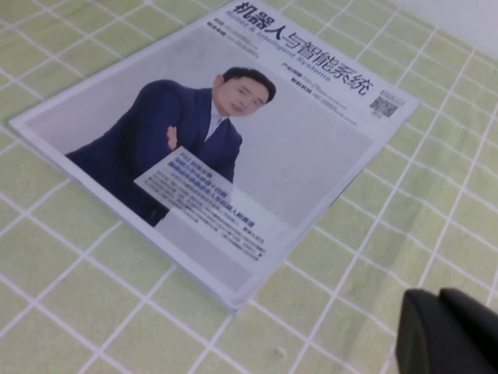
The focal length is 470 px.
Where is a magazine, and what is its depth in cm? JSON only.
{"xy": [220, 138], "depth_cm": 37.7}
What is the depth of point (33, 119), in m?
0.35
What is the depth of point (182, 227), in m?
0.32
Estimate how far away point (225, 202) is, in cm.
34.3
